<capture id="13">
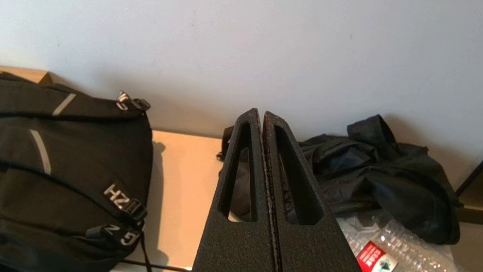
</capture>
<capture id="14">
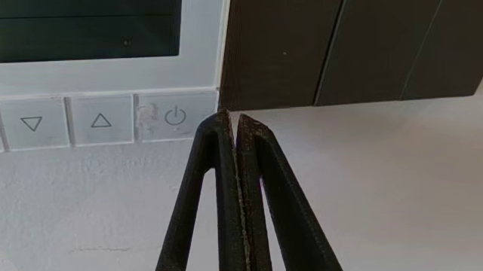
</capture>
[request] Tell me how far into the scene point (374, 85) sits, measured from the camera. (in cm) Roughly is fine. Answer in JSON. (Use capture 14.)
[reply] {"value_cm": 14}
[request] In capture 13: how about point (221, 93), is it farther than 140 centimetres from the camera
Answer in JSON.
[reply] {"value": false}
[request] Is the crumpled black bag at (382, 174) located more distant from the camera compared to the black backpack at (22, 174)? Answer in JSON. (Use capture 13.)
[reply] {"value": true}
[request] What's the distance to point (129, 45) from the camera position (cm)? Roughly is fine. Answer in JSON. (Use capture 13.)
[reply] {"value_cm": 69}
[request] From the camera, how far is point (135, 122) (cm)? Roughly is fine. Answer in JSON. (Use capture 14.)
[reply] {"value_cm": 12}
